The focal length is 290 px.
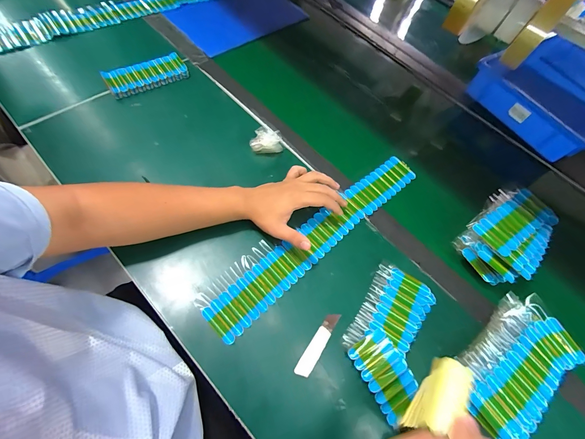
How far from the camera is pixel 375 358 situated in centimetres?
39.2

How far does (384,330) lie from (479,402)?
0.429 feet

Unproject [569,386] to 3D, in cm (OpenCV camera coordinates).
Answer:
(44.9, 27.1, 46.2)

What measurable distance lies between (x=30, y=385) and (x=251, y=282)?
252 mm

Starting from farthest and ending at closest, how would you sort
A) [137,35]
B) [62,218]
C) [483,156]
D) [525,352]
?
[483,156], [137,35], [525,352], [62,218]

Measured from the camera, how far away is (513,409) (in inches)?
13.51

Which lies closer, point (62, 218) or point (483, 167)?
point (62, 218)

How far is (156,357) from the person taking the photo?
0.422m

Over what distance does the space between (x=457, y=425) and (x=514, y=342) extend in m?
0.219

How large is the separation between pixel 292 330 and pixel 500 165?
2.470 ft

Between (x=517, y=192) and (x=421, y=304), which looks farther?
(x=517, y=192)

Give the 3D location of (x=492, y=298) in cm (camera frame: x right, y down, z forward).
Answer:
(33.4, 13.1, 47.8)

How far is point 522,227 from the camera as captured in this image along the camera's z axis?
458mm

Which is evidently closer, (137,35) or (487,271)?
(487,271)

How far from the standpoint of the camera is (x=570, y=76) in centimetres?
81.1

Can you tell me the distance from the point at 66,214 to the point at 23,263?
0.213ft

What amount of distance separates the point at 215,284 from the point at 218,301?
25 millimetres

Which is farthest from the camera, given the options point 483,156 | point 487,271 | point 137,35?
point 483,156

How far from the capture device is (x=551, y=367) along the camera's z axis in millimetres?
363

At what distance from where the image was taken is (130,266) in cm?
42.2

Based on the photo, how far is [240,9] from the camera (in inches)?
29.89

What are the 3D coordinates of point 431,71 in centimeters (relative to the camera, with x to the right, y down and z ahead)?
(38.7, -41.4, 79.7)

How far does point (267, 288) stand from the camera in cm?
43.2
